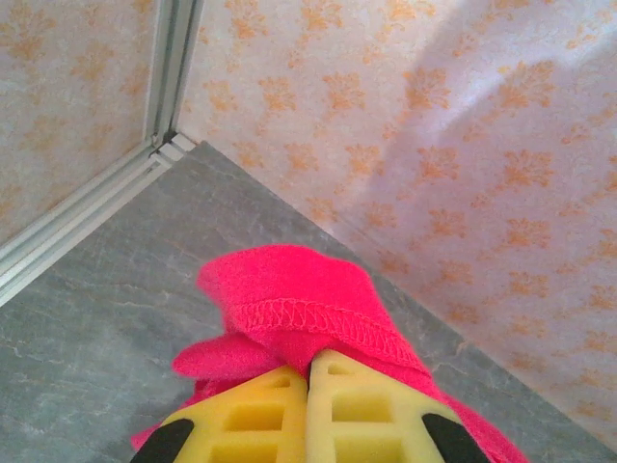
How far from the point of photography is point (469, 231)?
50.4 cm

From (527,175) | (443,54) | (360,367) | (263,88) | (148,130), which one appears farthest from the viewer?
(148,130)

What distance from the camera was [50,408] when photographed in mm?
374

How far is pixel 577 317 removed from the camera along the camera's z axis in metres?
0.519

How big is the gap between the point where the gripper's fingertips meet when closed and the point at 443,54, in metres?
0.379

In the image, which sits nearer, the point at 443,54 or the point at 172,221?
the point at 443,54

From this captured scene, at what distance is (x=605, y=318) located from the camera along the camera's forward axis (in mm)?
500

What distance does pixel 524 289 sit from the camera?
527 millimetres

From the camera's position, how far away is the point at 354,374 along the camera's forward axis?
0.080 m

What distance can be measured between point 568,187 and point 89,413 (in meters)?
0.559

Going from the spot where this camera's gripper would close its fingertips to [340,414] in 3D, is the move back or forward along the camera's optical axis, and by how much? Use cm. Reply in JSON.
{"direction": "back", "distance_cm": 2.3}

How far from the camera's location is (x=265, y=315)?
0.293ft

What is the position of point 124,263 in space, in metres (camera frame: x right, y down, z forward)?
(-0.222, 0.039, 0.469)

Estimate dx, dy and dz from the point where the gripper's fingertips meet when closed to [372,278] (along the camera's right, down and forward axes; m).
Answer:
(0.111, 0.040, 0.527)

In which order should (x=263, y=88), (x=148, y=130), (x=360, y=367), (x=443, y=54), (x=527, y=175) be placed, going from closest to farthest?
(x=360, y=367) → (x=443, y=54) → (x=527, y=175) → (x=263, y=88) → (x=148, y=130)

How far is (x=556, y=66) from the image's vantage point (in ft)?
1.118

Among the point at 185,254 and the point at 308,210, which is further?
the point at 308,210

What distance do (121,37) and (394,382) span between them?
0.473 meters

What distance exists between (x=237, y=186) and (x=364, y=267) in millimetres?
244

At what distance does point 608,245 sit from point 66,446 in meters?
0.616

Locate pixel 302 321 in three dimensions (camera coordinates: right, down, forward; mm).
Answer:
(0, 21, 88)

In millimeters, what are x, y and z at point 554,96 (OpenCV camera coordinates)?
(239, -129, 357)

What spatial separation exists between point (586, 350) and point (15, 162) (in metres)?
0.776

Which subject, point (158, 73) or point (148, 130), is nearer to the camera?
point (158, 73)

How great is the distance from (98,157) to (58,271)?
183 mm

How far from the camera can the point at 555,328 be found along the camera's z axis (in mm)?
548

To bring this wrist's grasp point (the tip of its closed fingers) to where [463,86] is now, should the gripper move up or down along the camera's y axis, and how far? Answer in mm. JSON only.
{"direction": "up", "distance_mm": 185}
